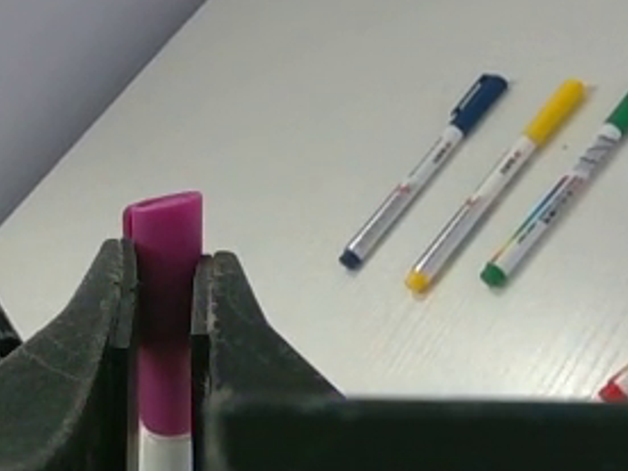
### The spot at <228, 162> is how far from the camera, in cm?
Approximately 61.5 cm

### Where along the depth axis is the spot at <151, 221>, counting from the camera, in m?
Approximately 0.139 m

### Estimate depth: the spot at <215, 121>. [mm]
Approximately 661 mm

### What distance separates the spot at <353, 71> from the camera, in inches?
Approximately 23.8 in

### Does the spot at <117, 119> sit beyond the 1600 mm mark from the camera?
No

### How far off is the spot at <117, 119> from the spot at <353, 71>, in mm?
Approximately 241 mm

